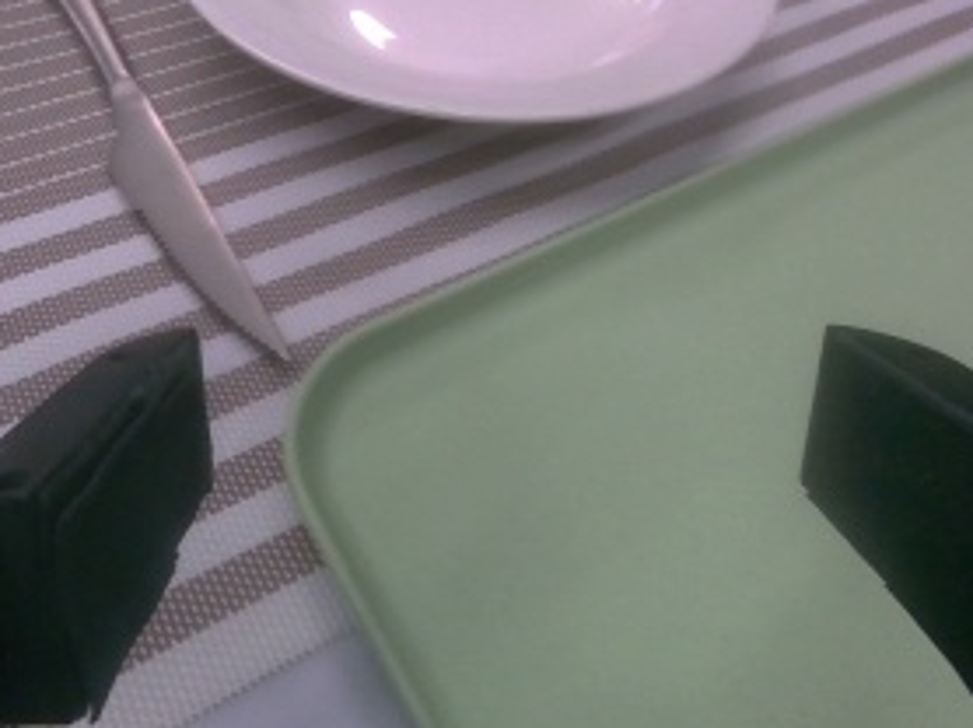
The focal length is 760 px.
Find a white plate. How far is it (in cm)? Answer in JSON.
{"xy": [446, 8], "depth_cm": 28.3}
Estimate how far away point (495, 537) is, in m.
0.165
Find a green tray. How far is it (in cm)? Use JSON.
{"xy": [607, 586], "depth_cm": 16.1}
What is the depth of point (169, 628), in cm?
15.3
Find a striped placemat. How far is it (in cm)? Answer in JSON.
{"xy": [8, 271], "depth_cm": 20.5}
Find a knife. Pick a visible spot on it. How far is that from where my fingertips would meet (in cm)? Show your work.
Where the fingertips would meet: at (503, 362), depth ~ 11.2 cm
Knife: at (148, 169), depth ~ 22.9 cm
Ahead = object depth - fingertip depth = 22.9 - 11.2 = 11.7 cm
Right of the fingertips ~ -9.6 cm
Down from the fingertips ~ -5.1 cm
Total distance = sqrt(ahead**2 + right**2 + down**2) = sqrt(11.7**2 + (-9.6)**2 + (-5.1)**2) = 16.0 cm
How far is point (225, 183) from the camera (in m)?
0.230
